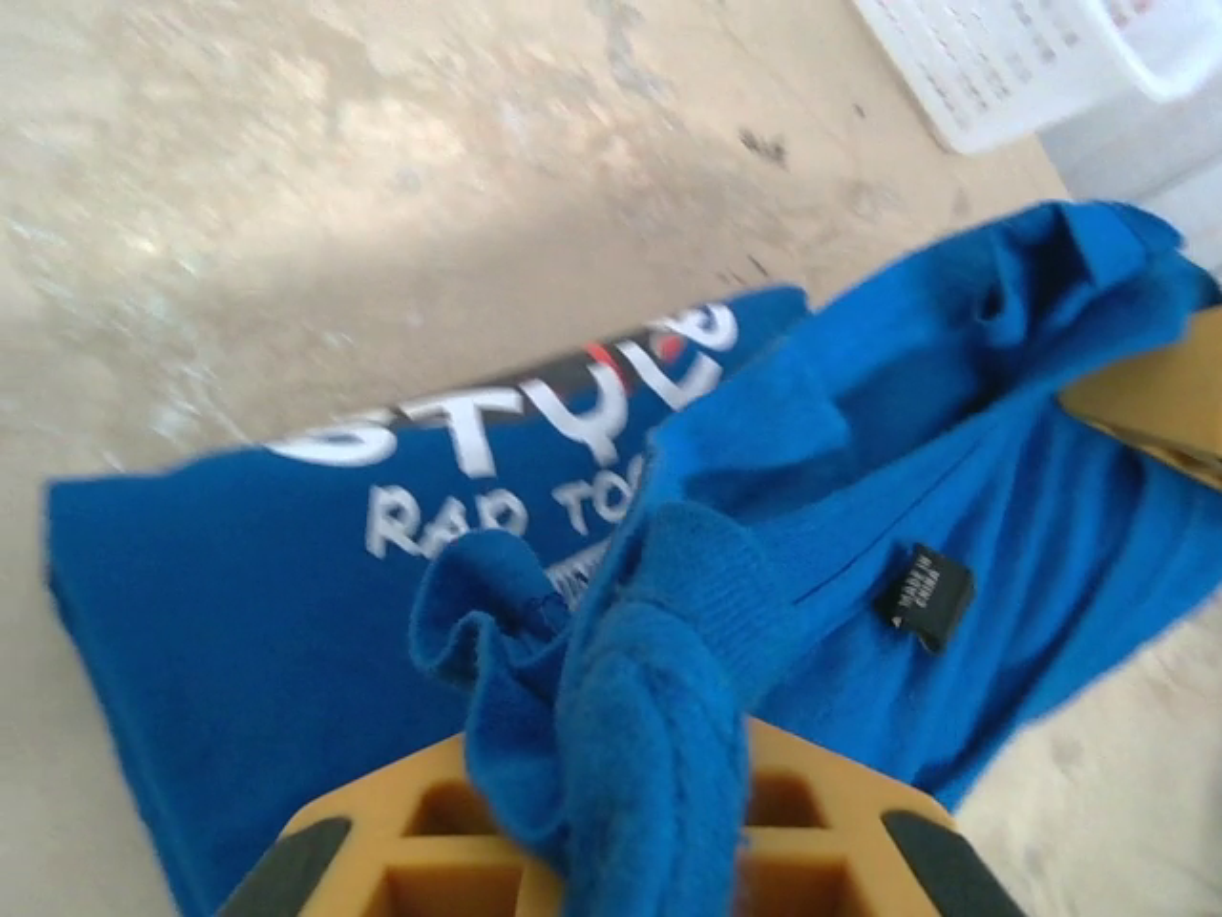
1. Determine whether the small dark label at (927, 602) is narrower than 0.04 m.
Yep
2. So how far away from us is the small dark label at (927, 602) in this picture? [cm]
15.7 cm
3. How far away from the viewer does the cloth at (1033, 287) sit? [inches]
6.9 in
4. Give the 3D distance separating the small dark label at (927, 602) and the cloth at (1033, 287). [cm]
8.0 cm
